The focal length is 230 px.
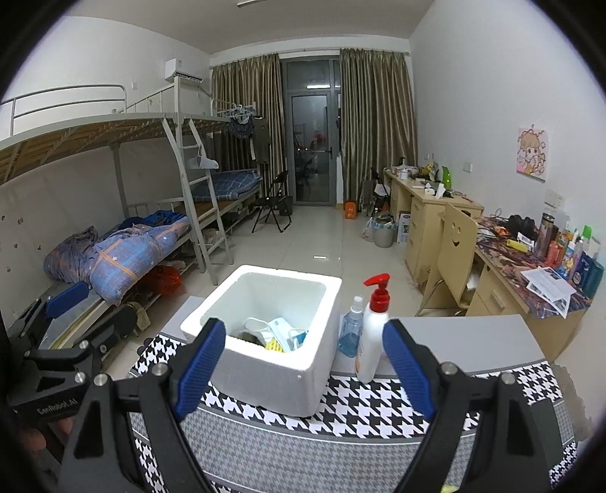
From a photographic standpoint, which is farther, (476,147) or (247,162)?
(247,162)

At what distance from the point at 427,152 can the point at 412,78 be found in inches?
54.90

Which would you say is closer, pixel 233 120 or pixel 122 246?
pixel 122 246

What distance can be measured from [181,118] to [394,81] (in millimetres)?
3073

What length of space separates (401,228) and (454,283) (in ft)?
4.861

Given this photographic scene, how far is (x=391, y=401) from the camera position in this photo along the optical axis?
307mm

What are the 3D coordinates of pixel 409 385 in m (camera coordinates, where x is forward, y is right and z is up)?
(0.077, 0.044, -0.052)

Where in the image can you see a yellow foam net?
[274, 344]

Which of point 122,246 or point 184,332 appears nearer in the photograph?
point 184,332

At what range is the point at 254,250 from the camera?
2.526m

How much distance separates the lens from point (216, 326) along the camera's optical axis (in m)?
0.104

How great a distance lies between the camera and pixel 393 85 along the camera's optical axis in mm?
2639

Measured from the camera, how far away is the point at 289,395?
9.79 inches

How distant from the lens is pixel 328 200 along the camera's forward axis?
12.788 ft

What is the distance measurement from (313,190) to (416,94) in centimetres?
241.9

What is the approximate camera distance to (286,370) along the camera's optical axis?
0.218m

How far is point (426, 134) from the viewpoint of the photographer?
8.292 ft

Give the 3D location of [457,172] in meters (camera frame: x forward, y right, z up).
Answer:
(1.829, 1.542, 0.860)
